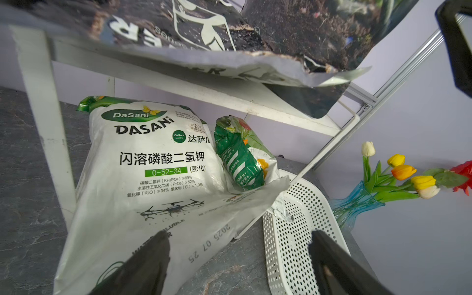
Query: Would the tool's pointing direction hit within 2 inches of the white plastic DaSani fertilizer bag near [158, 163]? Return JSON.
Result: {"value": false}
Query: What planar nudge makes the fingers point straight at the black soil bag near [204, 38]? Report lengths in inches. Return JSON. Use signs: + is right and down.
Result: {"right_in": -1.0, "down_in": -3.9}
Query: How far must I push the gripper forward so the fingertips line up with the white plastic DaSani fertilizer bag near [158, 163]? Report lengths in inches. Return JSON.
Result: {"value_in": 4.6}
Query: 1 inch forward along the gripper axis — would that still leave it short of the black soil bag near [204, 38]? Return JSON.
Result: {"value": true}
